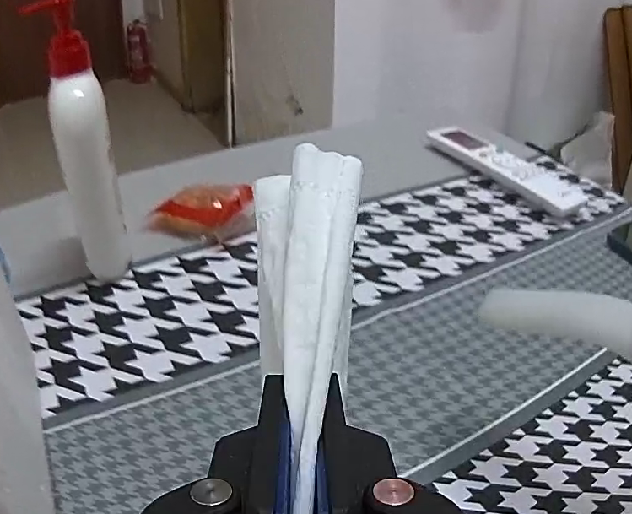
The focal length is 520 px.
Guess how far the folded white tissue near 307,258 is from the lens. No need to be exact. 12 cm.
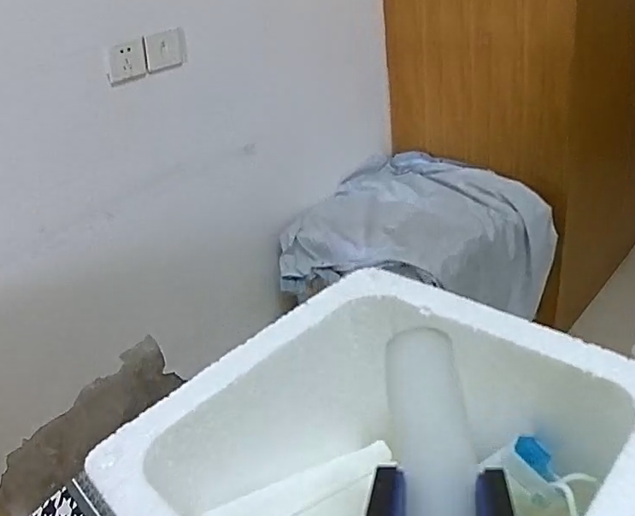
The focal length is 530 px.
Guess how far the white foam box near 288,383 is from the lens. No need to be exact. 23 cm.
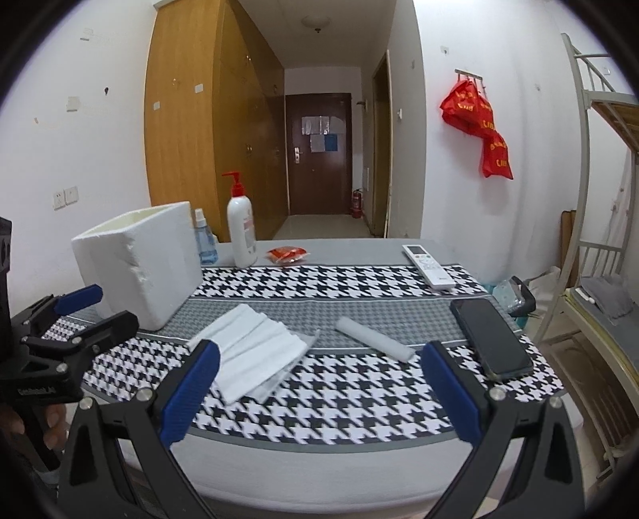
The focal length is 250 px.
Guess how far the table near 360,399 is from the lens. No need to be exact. 22 cm.
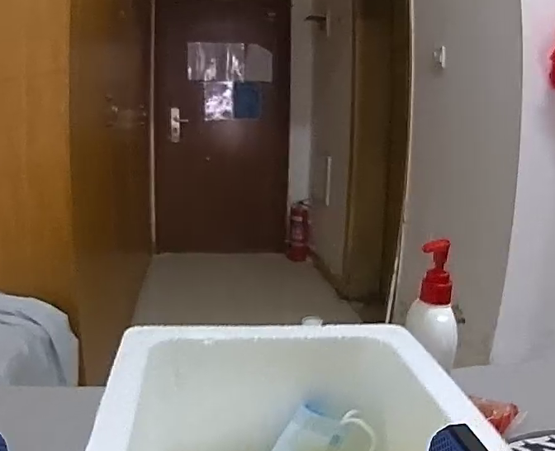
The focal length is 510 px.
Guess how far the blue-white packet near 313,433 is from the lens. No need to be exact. 29 cm.
